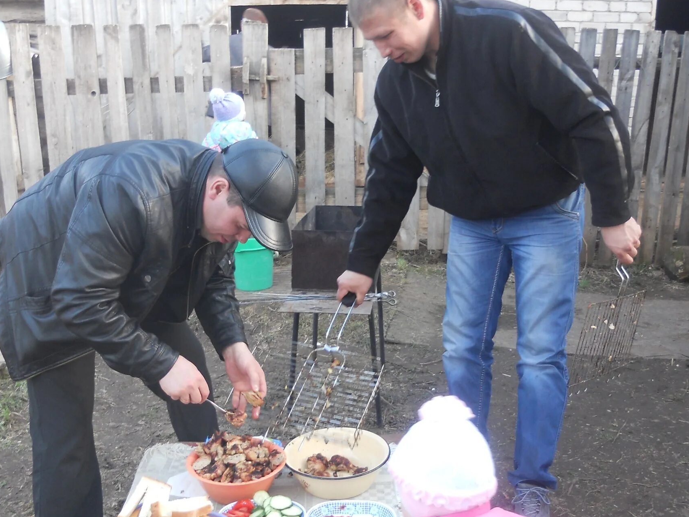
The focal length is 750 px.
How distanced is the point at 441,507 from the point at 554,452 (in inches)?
59.9

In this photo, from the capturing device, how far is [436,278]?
6.48 meters

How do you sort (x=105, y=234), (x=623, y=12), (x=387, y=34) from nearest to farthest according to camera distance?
(x=105, y=234) → (x=387, y=34) → (x=623, y=12)

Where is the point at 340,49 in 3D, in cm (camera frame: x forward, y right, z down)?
(641, -4, -179)

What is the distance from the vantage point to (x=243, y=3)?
9174mm

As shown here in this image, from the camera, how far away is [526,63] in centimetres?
268

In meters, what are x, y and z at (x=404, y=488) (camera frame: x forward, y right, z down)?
(1.70, 0.14, 0.52)

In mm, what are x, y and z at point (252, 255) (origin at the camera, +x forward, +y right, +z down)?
(5705, -706, -23)

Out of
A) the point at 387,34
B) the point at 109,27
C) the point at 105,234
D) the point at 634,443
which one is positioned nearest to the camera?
the point at 105,234

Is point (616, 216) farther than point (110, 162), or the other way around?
point (616, 216)

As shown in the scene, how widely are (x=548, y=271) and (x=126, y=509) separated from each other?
5.63 feet

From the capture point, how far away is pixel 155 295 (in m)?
2.43

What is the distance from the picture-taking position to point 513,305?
6002 mm

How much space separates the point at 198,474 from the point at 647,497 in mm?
2054

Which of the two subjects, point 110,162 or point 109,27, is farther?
point 109,27

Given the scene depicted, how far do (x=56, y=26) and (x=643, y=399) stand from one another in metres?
5.14

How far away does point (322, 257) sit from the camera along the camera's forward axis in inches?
163

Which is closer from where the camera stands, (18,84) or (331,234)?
(331,234)

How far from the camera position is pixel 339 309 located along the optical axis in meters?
3.52

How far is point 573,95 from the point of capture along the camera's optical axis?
2.62 m

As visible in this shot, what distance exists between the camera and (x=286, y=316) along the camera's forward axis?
560 centimetres

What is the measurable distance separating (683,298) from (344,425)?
402 centimetres

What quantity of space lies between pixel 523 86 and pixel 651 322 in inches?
132
